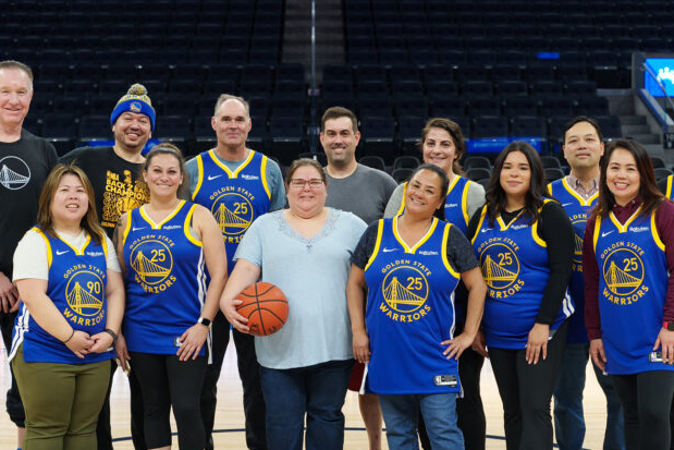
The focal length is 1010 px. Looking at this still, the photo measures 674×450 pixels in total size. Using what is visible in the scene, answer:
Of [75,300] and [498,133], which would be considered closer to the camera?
[75,300]

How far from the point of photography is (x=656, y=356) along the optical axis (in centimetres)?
364

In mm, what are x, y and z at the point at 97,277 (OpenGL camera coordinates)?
(-897, -196, -3775)

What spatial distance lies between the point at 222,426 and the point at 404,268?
2.18m

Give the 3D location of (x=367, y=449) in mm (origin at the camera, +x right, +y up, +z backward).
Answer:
(153, -1129, -5081)

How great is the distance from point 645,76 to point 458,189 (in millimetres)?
10649

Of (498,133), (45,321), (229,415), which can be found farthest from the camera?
(498,133)

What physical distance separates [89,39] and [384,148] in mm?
5959

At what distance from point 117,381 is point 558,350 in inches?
153

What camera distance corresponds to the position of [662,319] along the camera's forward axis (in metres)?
3.68

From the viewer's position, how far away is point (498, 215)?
388cm

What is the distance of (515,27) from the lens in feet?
51.8

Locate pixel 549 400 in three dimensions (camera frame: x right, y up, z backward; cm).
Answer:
(81, -67, -384)

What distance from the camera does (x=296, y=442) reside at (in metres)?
4.03

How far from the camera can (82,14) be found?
16437mm

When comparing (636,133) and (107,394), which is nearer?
(107,394)

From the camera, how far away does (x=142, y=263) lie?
390 cm

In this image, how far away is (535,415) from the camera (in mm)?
3755

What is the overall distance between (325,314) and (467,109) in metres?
8.84

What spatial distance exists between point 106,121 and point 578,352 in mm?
8649

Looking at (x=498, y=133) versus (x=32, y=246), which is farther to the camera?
(x=498, y=133)

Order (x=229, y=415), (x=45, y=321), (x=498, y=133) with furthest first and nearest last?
(x=498, y=133) > (x=229, y=415) > (x=45, y=321)

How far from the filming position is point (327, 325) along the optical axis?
13.0ft
